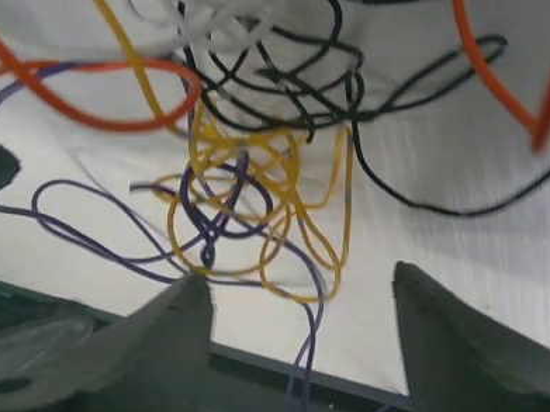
Operator: Could you estimate how far pixel [87, 85] is from the camera? Round it. Say it as you would aloud.
Robot: seventeen centimetres
Operator: Quick sanity check: pixel [312, 83] more than 10 centimetres out from the camera?
Robot: yes
Operator: how far pixel [509, 130] from pixel [87, 85]
Round it. Say it as you would aloud.
Robot: thirteen centimetres
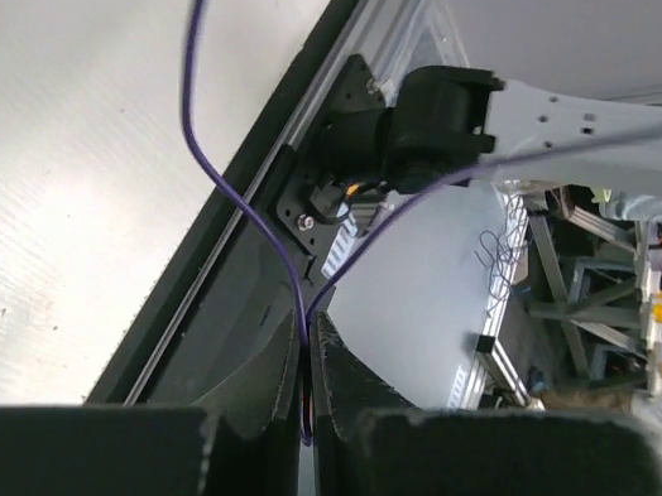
Operator: Could you estimate how far pixel [469, 351] is from the camera? Round it. Say it as you would aloud.
Robot: seventy-six centimetres
Operator: Quick sanity check: pixel [363, 14] more than 30 centimetres out from the camera?
Robot: yes
Operator: how far pixel [483, 44] from pixel [541, 327]
Round it. Say it as you would aloud.
Robot: four hundred sixteen centimetres
